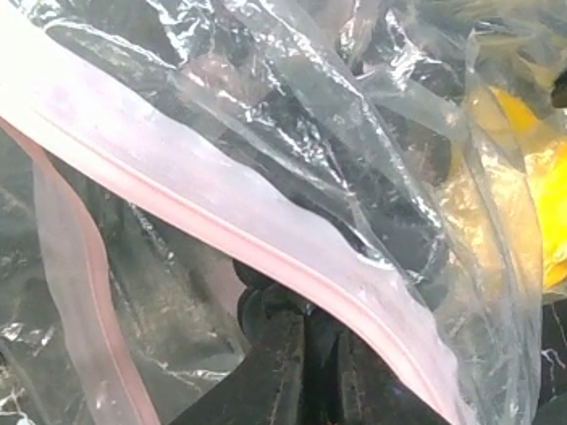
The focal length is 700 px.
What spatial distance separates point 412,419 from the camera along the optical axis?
3.40 inches

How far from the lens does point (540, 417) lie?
0.357m

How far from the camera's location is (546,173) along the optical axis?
0.263 m

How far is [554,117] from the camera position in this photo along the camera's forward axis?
0.265m

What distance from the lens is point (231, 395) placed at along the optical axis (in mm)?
96

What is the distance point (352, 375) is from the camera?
103 millimetres

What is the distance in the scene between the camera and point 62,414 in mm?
244

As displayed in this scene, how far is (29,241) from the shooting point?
23.6cm

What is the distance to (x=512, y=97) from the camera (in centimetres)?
26.4
